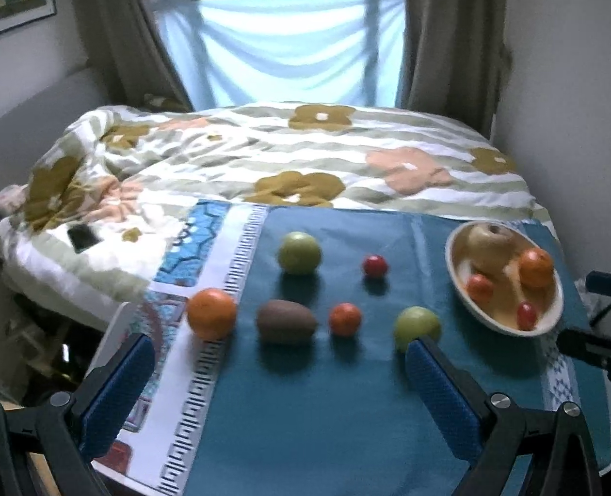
depth of the spot at (171, 276)
I need it in cm. Answer in JSON. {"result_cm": 37.5}
I wonder if the spot at (479, 322) is further away from the camera than the spot at (69, 397). Answer in JSON. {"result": true}
What's the distance from my viewpoint to the spot at (528, 283) (cm)? Answer in JSON. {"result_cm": 33.2}
In this image, is the spot at (334, 364) over 10 centimetres away from the camera? Answer in JSON. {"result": true}
